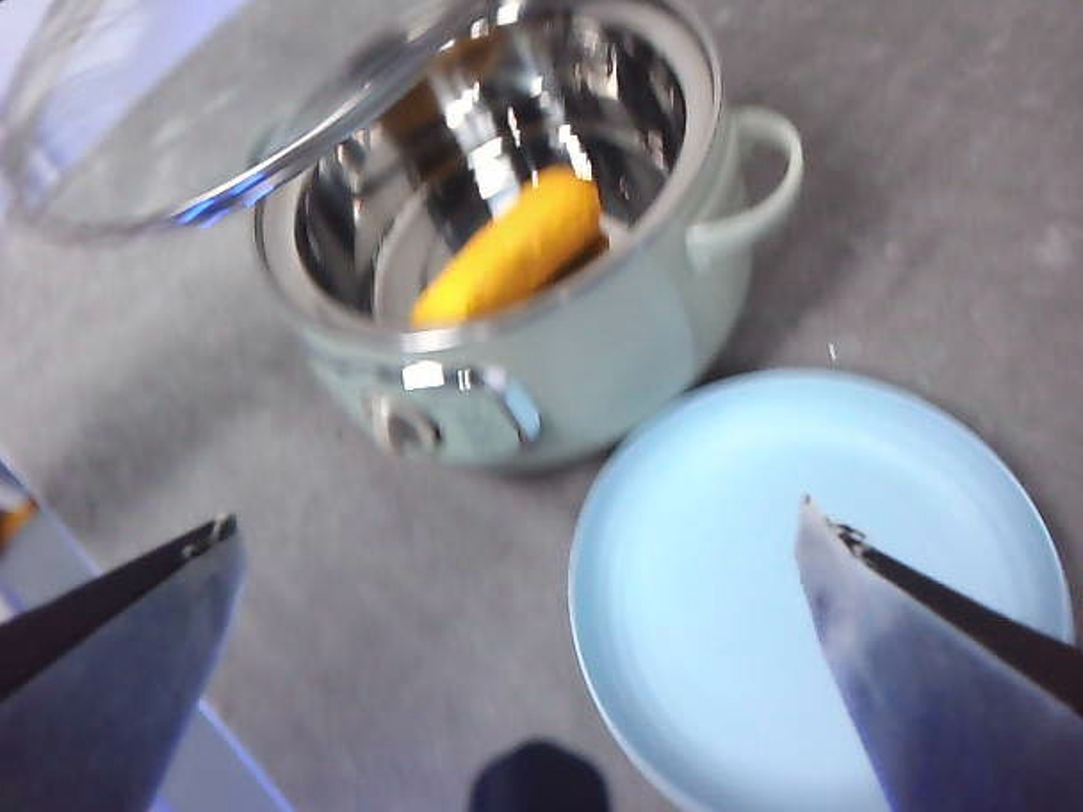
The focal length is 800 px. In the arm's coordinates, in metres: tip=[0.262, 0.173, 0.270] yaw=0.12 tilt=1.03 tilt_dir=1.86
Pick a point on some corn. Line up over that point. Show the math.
Corn: at (510, 244)
Going straight down, the gripper lands at: (682, 796)
Gap right in the picture: about -0.053 m
Gap up in the picture: about 0.246 m
Picture right, in the arm's axes = (cos(yaw), sin(yaw)) = (cos(0.12), sin(0.12)) = (0.993, 0.120)
Picture up, in the arm's axes = (-sin(yaw), cos(yaw)) = (-0.120, 0.993)
Move = gap right * picture right + gap up * picture up = -0.053 * (0.993, 0.120) + 0.246 * (-0.120, 0.993) = (-0.082, 0.238) m
New position = tip + move = (0.262, 0.173) + (-0.082, 0.238) = (0.180, 0.411) m
Distance to move = sqrt((-0.082)^2 + 0.238^2) = 0.252 m
Lined up already (within 0.02 m)? 0.252 >= 0.02, so no
